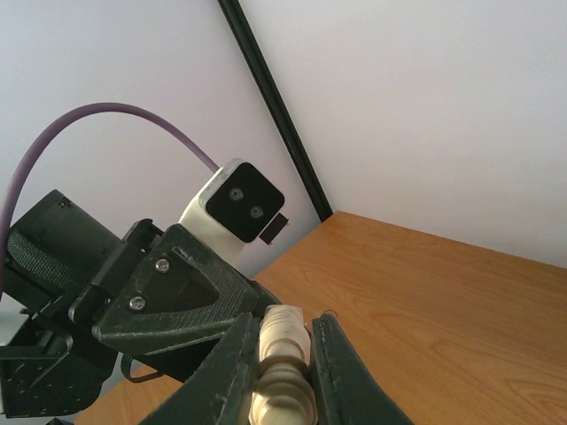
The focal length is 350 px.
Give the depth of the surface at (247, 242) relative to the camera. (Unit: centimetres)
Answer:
22.5 cm.
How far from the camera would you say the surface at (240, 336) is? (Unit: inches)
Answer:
Its depth is about 3.0 in.
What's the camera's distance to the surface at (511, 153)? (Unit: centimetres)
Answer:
The camera is 44.7 cm from the surface at (511, 153).
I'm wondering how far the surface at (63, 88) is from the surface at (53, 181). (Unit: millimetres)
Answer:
roughly 162 mm
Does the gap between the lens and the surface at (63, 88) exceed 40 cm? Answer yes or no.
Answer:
yes
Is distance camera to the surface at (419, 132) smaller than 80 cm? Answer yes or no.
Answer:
yes
